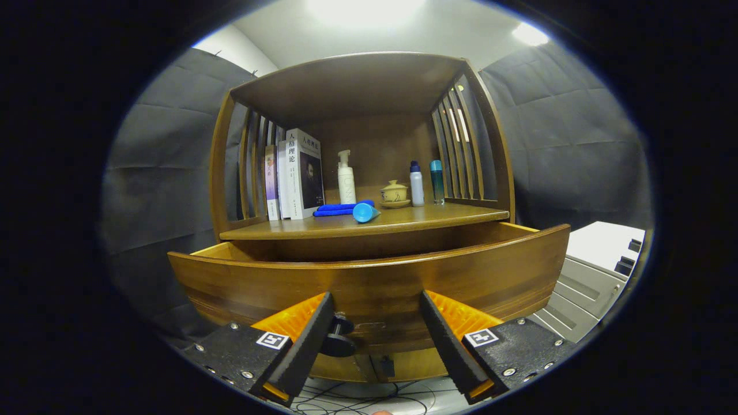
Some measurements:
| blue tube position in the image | (x=365, y=212) |
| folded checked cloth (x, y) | No folded checked cloth in this image |
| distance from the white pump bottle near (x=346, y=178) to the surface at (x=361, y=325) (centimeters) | 43 |
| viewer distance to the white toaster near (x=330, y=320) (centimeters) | Can't see any white toaster |
